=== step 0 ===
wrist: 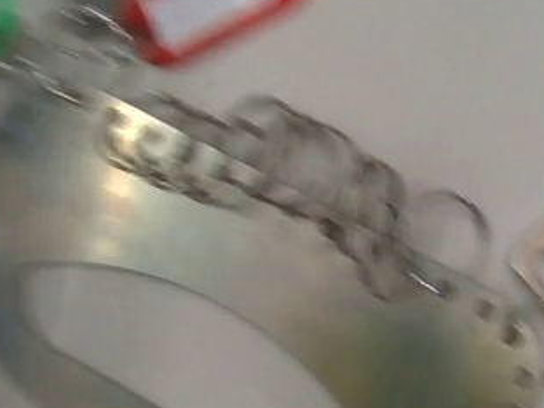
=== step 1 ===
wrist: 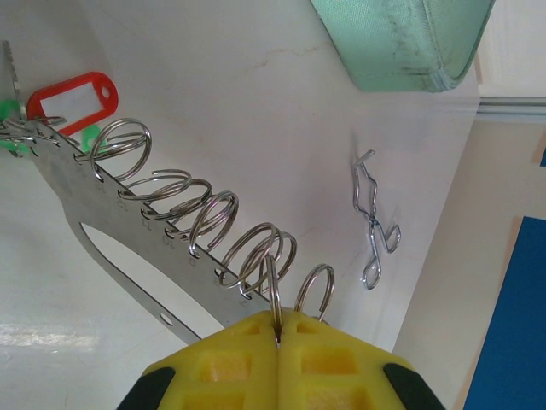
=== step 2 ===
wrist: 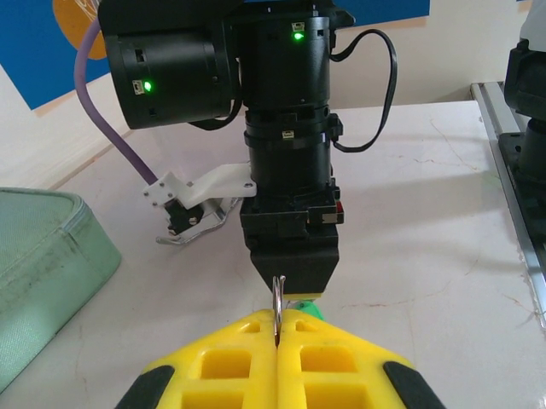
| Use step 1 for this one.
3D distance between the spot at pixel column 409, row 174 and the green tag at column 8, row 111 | 0.47m |
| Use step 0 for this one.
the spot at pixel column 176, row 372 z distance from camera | 0.17m |
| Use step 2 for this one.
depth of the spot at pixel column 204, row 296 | 0.33m |
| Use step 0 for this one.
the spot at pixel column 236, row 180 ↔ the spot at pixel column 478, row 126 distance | 0.06m |
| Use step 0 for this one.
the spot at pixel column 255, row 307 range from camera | 0.17m |
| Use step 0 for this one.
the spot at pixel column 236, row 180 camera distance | 0.17m |
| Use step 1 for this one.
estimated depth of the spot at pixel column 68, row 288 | 0.18m |
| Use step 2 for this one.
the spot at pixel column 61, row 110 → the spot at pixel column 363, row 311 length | 0.69m |
